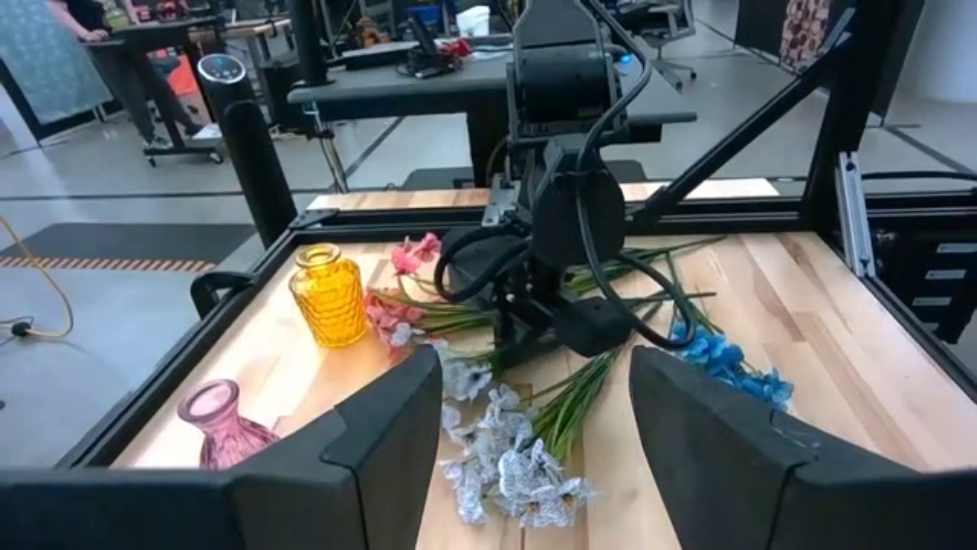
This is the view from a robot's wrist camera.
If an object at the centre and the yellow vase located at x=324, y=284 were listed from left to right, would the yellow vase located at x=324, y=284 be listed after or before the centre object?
before
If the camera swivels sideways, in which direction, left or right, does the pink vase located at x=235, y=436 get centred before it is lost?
left
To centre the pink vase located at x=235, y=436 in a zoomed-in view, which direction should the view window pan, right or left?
left
